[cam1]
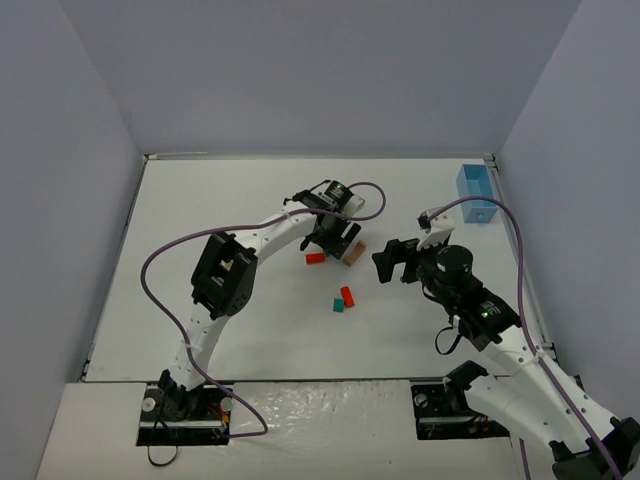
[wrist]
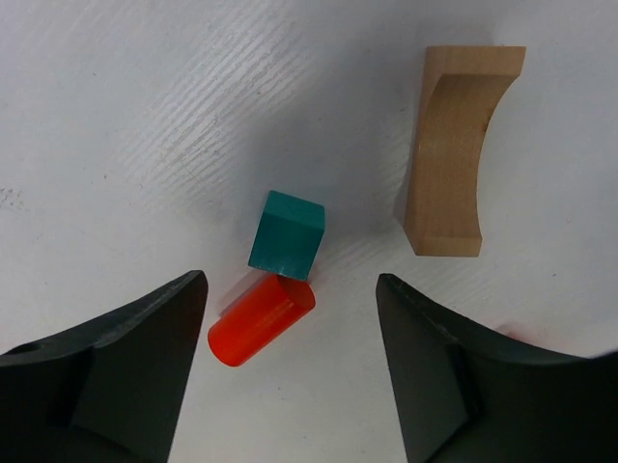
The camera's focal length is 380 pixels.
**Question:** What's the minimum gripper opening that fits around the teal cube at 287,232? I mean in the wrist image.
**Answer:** A gripper closing on the teal cube at 287,232 needs an opening of about 24 mm.

